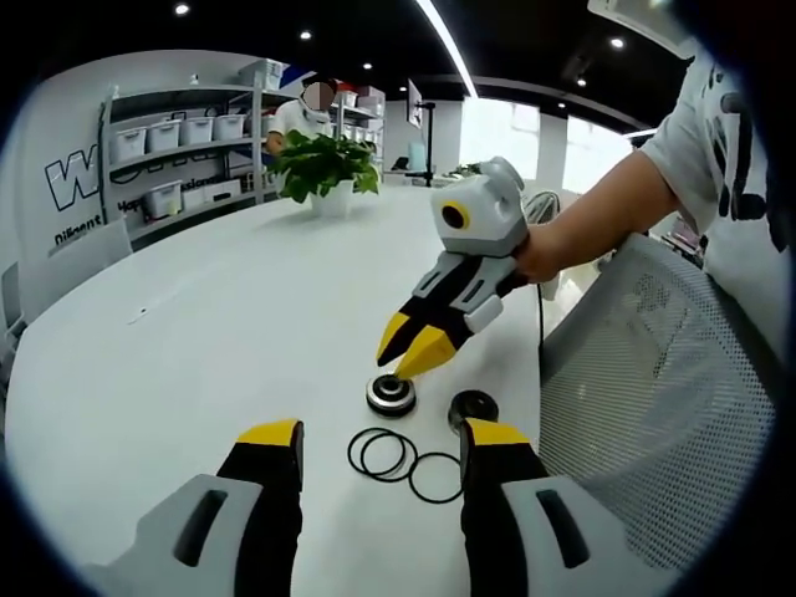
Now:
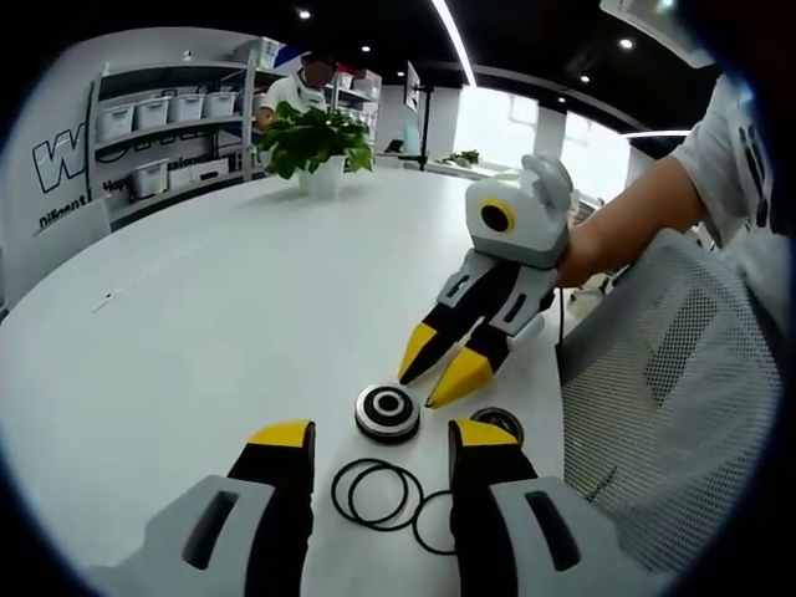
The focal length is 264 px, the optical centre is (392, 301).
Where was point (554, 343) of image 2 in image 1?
[536, 344]
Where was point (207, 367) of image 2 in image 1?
[245, 365]
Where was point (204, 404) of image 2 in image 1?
[245, 393]
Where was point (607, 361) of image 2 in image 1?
[583, 353]
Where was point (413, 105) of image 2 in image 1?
[416, 121]
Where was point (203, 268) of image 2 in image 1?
[232, 286]
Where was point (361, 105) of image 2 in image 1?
[366, 122]
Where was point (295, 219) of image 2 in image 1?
[310, 241]
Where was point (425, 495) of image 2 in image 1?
[419, 455]
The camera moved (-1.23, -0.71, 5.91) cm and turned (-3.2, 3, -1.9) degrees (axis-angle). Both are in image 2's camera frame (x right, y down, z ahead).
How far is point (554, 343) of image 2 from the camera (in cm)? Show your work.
In image 1: (536, 344)
Lens distortion: too large to triangulate
Estimated depth ≈ 25.5 cm
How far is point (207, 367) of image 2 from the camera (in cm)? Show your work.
In image 1: (245, 365)
Lens distortion: too large to triangulate
Estimated depth ≈ 18.3 cm
